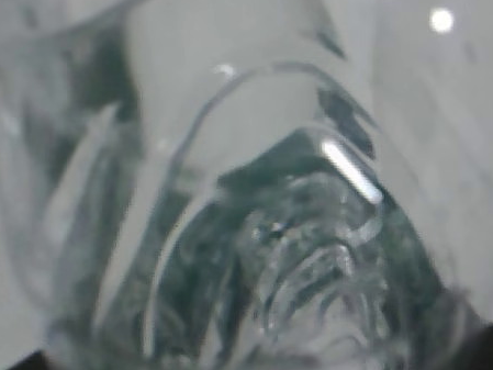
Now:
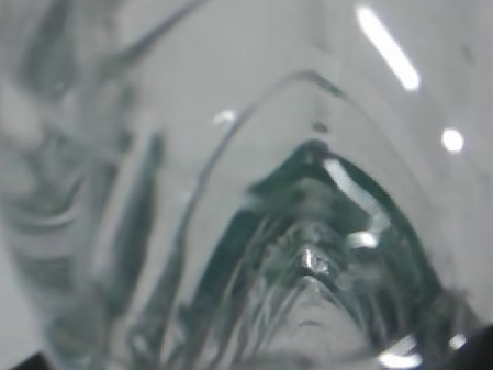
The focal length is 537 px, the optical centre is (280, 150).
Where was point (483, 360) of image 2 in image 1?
on the gripper
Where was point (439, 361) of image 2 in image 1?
on the gripper
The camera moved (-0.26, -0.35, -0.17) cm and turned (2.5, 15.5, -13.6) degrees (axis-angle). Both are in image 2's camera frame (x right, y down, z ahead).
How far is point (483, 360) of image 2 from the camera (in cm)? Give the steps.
Same point in image 1: it moves with the camera, so can't triangulate
Estimated depth ≈ 7.4 cm
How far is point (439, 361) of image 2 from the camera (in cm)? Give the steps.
Same point in image 1: it moves with the camera, so can't triangulate
Estimated depth ≈ 8.1 cm
